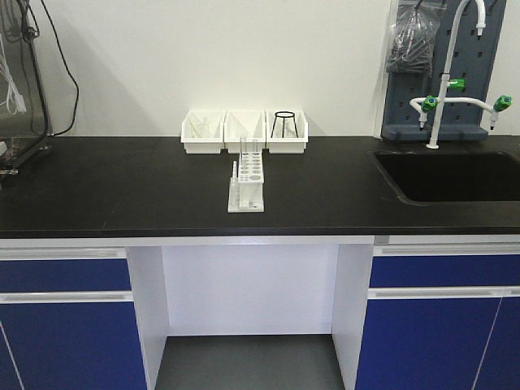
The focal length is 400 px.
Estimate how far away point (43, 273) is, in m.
1.109
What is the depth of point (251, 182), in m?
1.090
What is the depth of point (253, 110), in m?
1.636
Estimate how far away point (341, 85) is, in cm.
160.7
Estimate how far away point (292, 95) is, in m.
1.619
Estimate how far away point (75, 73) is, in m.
1.599
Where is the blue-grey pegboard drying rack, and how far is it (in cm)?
(473, 54), 154.2 cm
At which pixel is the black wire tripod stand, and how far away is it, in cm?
(283, 117), 163.3 cm
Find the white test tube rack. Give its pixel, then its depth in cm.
(246, 186), 109.7 cm
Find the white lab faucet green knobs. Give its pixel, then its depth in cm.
(501, 103), 128.9 cm
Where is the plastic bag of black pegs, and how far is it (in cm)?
(415, 23), 149.4 cm
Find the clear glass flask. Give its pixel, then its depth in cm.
(284, 127), 157.0 cm
